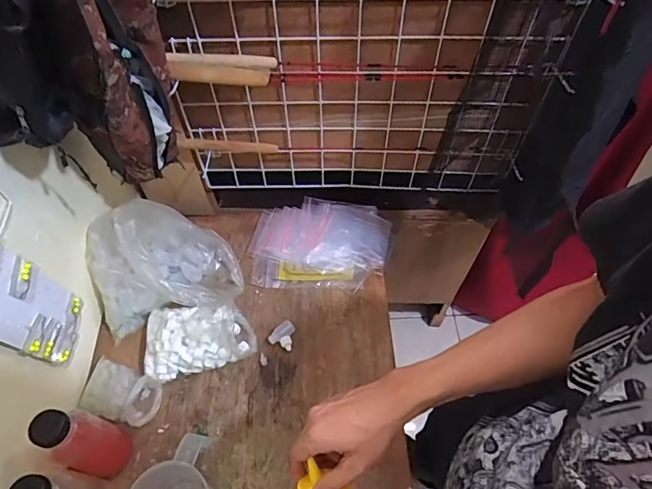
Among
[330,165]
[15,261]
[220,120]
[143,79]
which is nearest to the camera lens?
[15,261]

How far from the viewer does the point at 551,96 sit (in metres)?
0.67

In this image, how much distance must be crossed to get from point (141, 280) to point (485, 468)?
0.56 metres

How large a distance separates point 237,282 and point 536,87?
0.57m

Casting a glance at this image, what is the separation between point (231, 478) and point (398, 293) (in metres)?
0.81

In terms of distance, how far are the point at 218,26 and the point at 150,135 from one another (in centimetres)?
18.6

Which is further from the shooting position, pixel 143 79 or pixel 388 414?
pixel 143 79

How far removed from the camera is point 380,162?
87.5 cm

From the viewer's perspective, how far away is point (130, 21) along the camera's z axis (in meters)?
0.52

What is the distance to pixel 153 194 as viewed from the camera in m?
0.96

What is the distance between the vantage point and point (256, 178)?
922 mm

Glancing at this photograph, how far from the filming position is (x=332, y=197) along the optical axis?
3.162 ft

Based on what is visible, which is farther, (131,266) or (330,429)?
(131,266)

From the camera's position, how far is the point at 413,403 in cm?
45.3

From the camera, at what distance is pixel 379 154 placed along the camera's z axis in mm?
855

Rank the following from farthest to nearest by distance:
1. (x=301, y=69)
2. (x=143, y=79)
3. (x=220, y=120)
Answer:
(x=220, y=120)
(x=301, y=69)
(x=143, y=79)

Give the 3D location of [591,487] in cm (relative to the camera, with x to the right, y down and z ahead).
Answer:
(16.0, 14.7, 27.9)

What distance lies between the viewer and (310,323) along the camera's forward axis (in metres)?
0.78

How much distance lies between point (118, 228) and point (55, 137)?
8.54 inches

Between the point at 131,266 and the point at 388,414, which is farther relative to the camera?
the point at 131,266

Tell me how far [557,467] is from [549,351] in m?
0.16

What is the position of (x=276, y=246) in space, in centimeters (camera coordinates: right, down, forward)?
(-9.2, 0.3, 84.7)

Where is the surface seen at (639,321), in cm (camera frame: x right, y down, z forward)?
(20.4, 5.0, 30.2)
